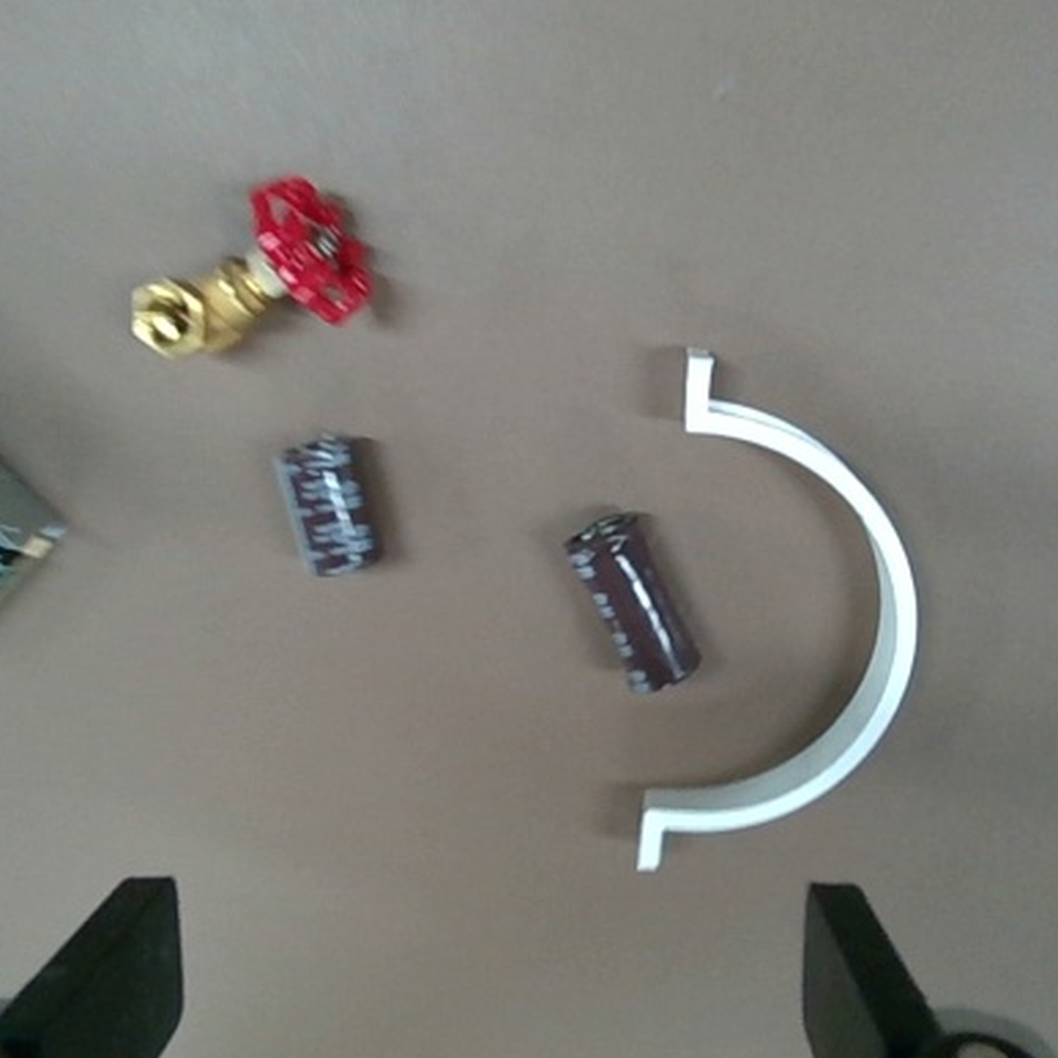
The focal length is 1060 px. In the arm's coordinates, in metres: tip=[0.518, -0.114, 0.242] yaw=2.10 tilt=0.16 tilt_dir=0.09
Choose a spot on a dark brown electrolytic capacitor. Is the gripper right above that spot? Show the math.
Dark brown electrolytic capacitor: at (613, 561)
Going straight down, the gripper lands at: (572, 562)
Offset right in the picture ~ 0.015 m
Offset up in the picture ~ 0.000 m
Picture right, in the arm's axes = (cos(yaw), sin(yaw)) = (cos(2.10), sin(2.10)) = (-0.505, 0.863)
Picture up, in the arm's axes = (-sin(yaw), cos(yaw)) = (-0.863, -0.505)
Move = offset right * picture right + offset up * picture up = 0.015 * (-0.505, 0.863) + 0.000 * (-0.863, -0.505) = (-0.008, 0.013) m
New position = tip + move = (0.518, -0.114) + (-0.008, 0.013) = (0.510, -0.101) m
Length of the move = sqrt((-0.008)**2 + 0.013**2) = 0.015 m
Lined up (within 0.02 m)? 0.015 < 0.02, so yes
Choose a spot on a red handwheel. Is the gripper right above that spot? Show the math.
Red handwheel: at (310, 247)
Going straight down, the gripper lands at: (572, 562)
Offset right in the picture ~ -0.083 m
Offset up in the picture ~ 0.112 m
Picture right, in the arm's axes = (cos(yaw), sin(yaw)) = (cos(2.10), sin(2.10)) = (-0.505, 0.863)
Picture up, in the arm's axes = (-sin(yaw), cos(yaw)) = (-0.863, -0.505)
Move = offset right * picture right + offset up * picture up = -0.083 * (-0.505, 0.863) + 0.112 * (-0.863, -0.505) = (-0.055, -0.128) m
New position = tip + move = (0.518, -0.114) + (-0.055, -0.128) = (0.463, -0.242) m
Length of the move = sqrt((-0.055)**2 + (-0.128)**2) = 0.139 m
Lined up (within 0.02 m)? 0.139 >= 0.02, so no
